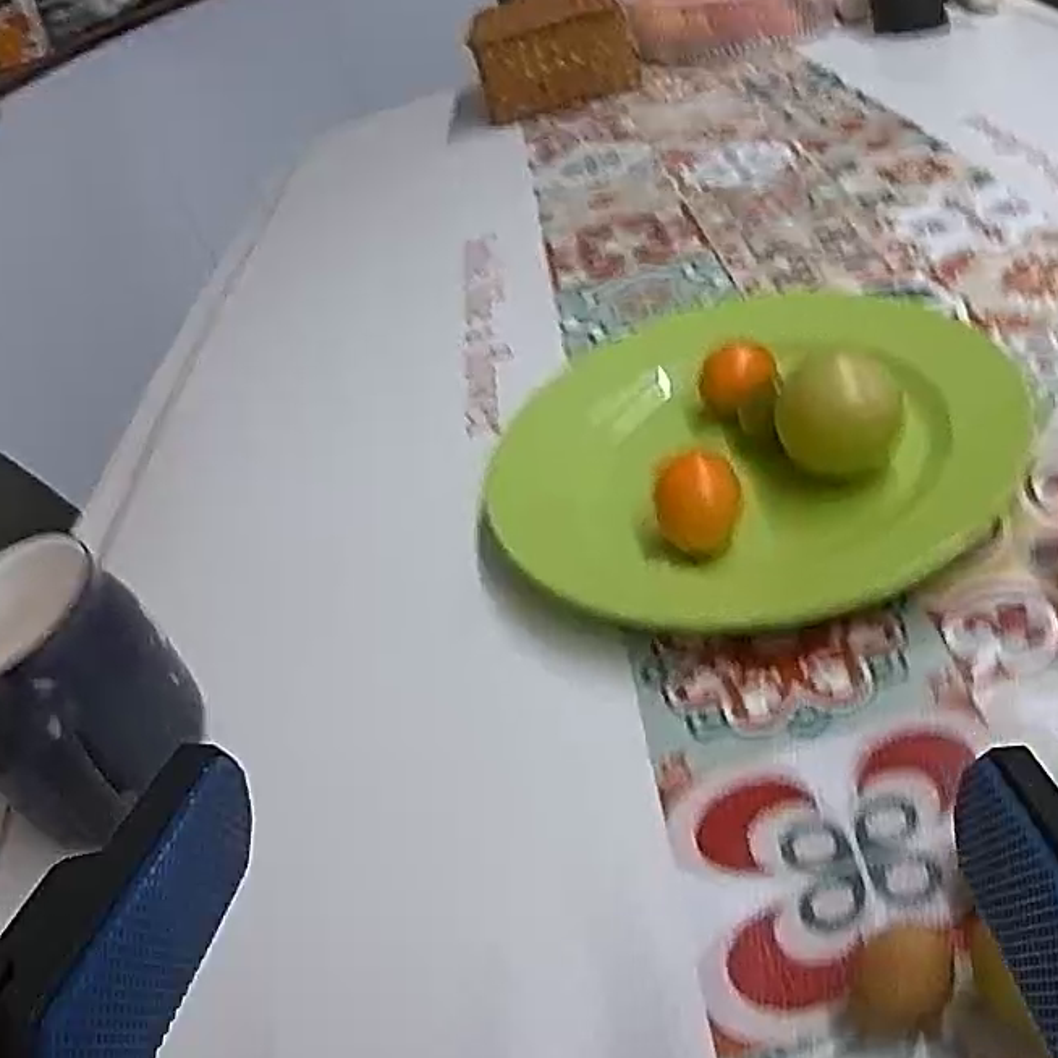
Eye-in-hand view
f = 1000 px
which is narrower irl: the green apple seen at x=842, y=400 or the small round tan fruit seen at x=905, y=969?
=> the small round tan fruit
what move in the camera's directions, left/right, up/down and forward/back, gets the wicker box seen at x=554, y=49 to where the small round tan fruit seen at x=905, y=969 is?
=> right 11.7 centimeters, then down 54.4 centimeters, then back 71.3 centimeters
What should the robot do to move the green apple seen at x=842, y=400 to where the wicker box seen at x=554, y=49 is? Give the distances along the camera's left/right, up/down and forward/back.
=> left 13.3 centimeters, then up 40.2 centimeters, then forward 56.7 centimeters
